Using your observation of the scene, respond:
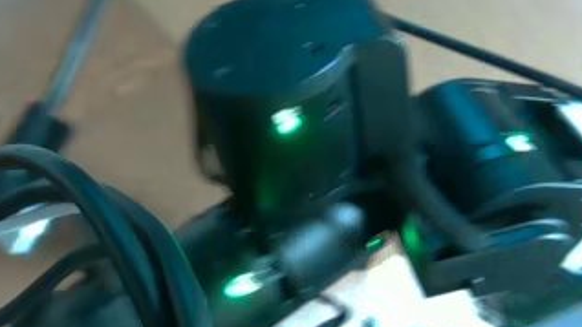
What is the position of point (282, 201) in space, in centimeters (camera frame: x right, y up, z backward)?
(-0.3, -1.3, -20.2)

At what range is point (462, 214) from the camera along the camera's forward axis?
22.4cm

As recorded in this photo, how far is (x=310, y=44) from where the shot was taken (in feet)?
0.593

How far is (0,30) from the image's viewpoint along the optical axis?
2.185ft

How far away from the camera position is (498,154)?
229 millimetres

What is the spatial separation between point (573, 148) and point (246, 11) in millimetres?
137

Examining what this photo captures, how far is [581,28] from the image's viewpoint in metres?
0.860

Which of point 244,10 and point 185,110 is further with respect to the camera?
point 185,110

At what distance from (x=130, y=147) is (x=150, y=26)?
13.64 inches

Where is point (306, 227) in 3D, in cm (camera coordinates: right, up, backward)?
(0.5, -2.3, -21.5)

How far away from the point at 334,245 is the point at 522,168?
71 millimetres

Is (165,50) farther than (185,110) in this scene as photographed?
Yes

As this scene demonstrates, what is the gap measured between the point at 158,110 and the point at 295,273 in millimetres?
628

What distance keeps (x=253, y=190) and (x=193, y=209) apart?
20.77 inches

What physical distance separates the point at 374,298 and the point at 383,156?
711 millimetres

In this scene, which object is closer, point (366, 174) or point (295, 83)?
point (295, 83)

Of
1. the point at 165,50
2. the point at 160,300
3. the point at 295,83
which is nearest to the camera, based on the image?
the point at 160,300

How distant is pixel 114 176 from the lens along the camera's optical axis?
2.107 ft

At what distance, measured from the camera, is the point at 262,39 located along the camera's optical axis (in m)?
0.186

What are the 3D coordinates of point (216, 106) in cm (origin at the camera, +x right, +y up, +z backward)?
(-2.2, 1.7, -17.6)

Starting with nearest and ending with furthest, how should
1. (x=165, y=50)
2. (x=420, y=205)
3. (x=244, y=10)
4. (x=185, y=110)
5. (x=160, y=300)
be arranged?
(x=160, y=300) < (x=244, y=10) < (x=420, y=205) < (x=185, y=110) < (x=165, y=50)

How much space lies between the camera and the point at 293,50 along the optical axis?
0.180 meters

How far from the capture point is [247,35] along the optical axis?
0.188m
